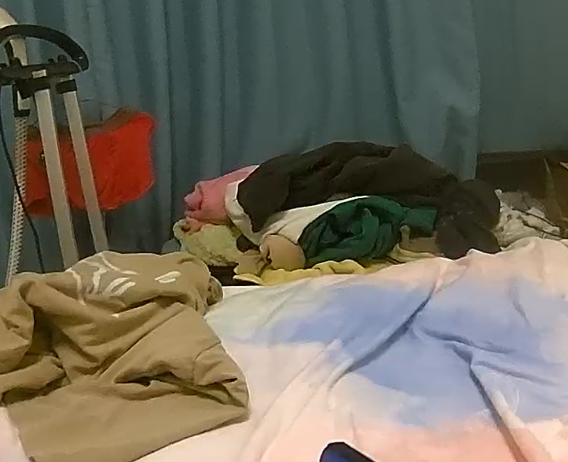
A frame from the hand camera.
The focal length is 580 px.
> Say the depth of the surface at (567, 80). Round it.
167 cm
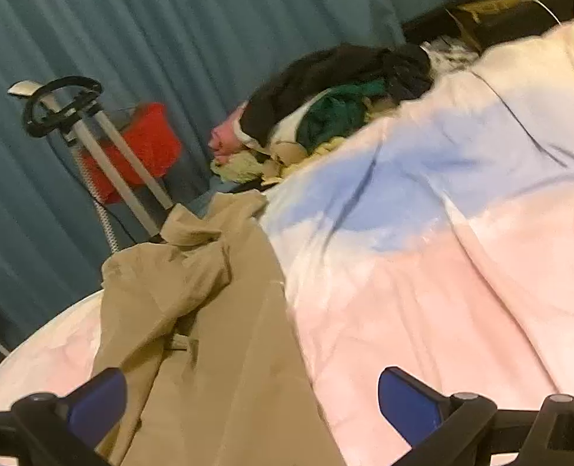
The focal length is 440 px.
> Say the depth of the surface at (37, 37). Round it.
134 cm
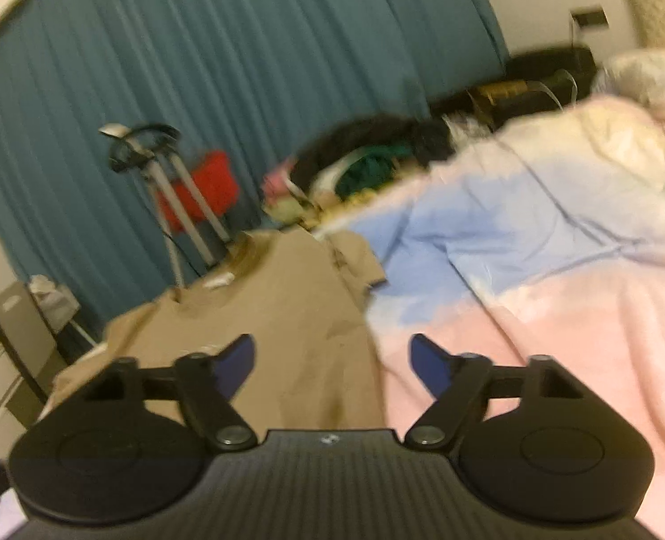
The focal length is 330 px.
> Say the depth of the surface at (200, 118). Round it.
128 cm
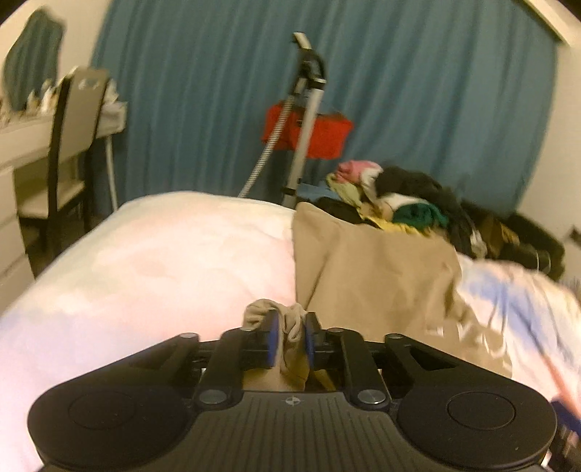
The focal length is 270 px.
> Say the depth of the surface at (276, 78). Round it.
123 cm
